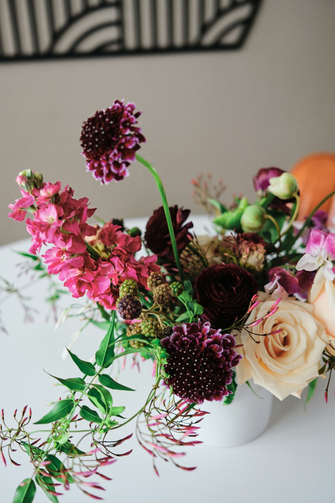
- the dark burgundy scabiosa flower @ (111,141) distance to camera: 52 cm
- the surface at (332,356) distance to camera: 56 cm
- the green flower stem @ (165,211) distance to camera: 54 cm
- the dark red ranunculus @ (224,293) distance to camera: 54 cm
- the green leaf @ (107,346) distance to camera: 51 cm
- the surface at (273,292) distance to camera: 57 cm
